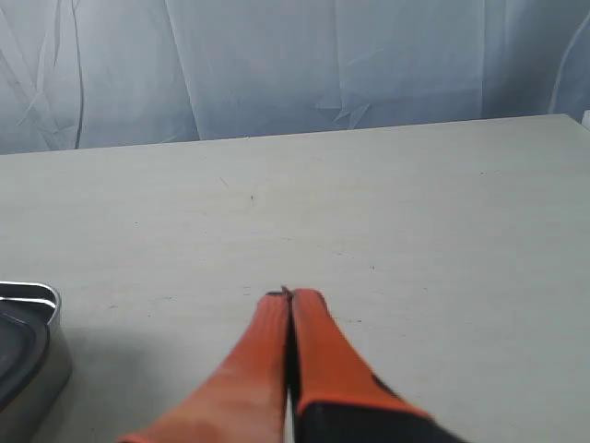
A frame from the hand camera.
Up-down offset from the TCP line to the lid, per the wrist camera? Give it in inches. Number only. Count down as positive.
4.6
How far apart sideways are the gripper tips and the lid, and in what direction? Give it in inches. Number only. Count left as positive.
6.5
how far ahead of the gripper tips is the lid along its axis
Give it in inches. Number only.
5.1
